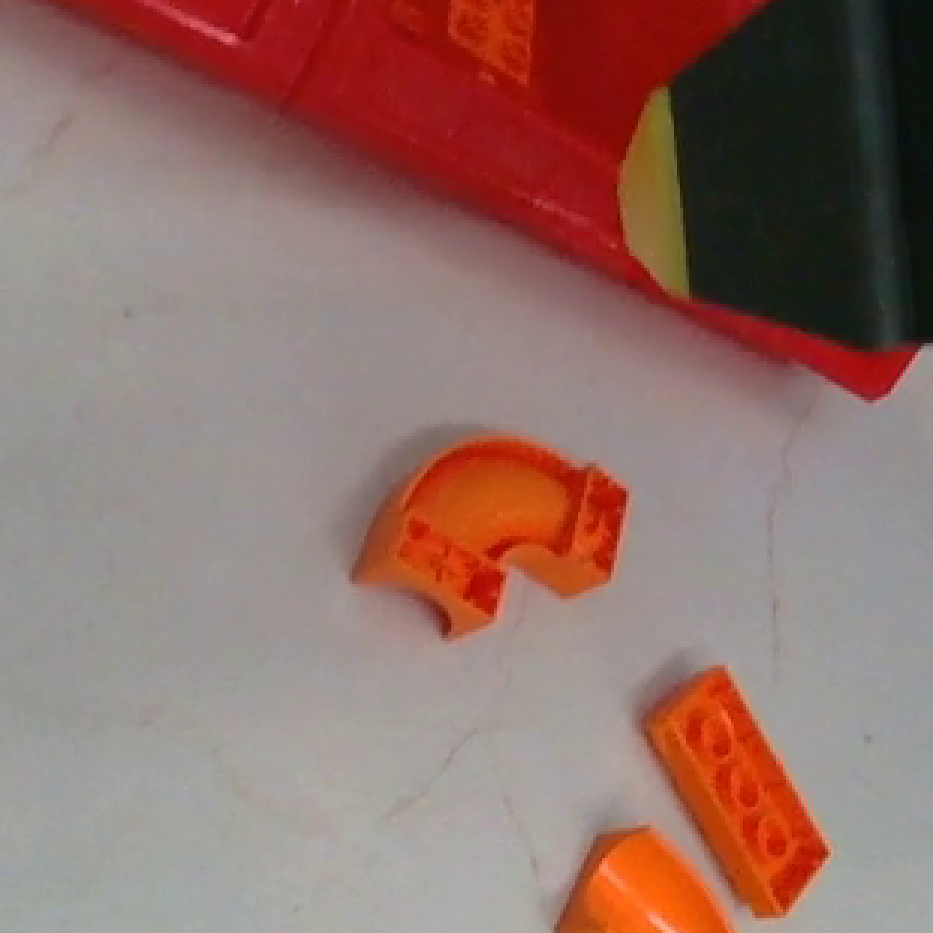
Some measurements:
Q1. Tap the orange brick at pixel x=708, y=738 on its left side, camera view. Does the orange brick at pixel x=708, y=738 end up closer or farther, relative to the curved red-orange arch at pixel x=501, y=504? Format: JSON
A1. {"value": "farther"}

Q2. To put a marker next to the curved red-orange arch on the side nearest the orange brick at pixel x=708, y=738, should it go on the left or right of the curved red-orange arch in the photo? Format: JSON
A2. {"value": "right"}

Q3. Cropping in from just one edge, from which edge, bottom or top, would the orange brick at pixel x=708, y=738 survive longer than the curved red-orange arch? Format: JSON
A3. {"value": "top"}

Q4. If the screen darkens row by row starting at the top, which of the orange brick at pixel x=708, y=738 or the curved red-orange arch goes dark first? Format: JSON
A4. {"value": "the curved red-orange arch"}

